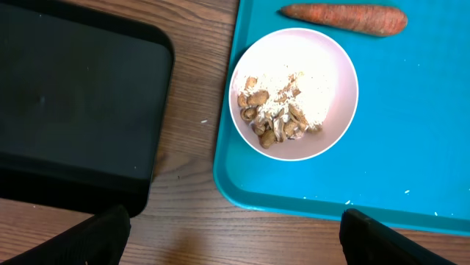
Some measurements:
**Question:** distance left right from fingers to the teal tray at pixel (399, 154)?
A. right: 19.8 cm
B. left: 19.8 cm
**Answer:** A.

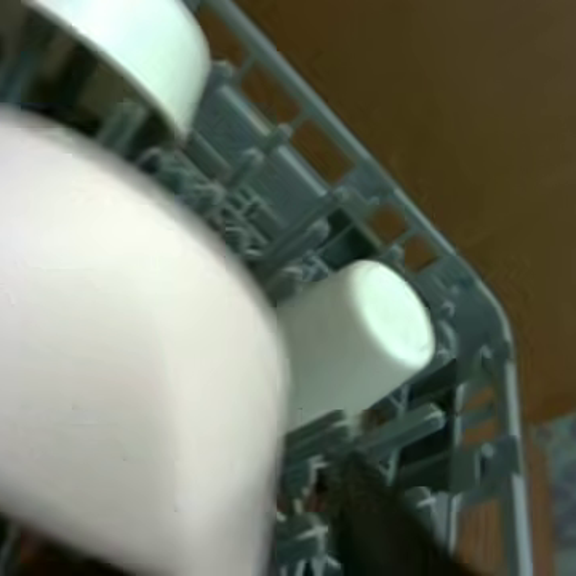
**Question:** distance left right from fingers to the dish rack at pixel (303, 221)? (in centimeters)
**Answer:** right: 2.0 cm

